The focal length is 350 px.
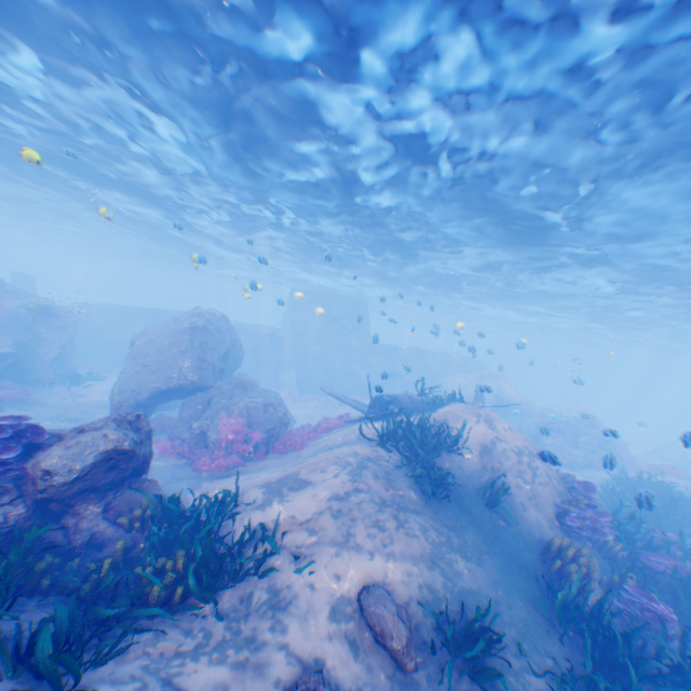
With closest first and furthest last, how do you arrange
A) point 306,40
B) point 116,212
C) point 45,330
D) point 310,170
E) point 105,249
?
point 306,40 < point 310,170 < point 45,330 < point 116,212 < point 105,249

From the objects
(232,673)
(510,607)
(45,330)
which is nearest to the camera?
(232,673)

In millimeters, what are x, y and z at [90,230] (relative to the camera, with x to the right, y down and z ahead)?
(-27276, -12283, 36906)

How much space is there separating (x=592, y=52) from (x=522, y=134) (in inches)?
120

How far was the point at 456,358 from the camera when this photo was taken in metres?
40.0

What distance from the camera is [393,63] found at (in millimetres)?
9148

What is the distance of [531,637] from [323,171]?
1664 centimetres

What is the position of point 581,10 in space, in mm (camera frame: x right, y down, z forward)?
(4828, -6860, 7070)

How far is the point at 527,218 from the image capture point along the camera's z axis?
1652cm

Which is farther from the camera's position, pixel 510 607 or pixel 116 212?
pixel 116 212

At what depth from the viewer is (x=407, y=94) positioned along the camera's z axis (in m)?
10.1

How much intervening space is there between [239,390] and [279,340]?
60.4 feet

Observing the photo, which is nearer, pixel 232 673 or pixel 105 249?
pixel 232 673

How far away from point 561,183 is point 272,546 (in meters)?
15.4

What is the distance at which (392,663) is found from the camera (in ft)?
17.8

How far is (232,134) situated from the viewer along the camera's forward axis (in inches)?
545

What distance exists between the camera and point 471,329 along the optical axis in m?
64.4

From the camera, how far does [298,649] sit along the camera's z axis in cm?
527

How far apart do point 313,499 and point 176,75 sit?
44.0 feet

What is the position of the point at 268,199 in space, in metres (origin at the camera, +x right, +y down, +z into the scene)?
(-4.42, -8.38, 19.80)

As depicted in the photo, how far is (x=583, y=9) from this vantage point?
704cm

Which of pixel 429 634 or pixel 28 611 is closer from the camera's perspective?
pixel 28 611

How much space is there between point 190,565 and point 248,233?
1006 inches
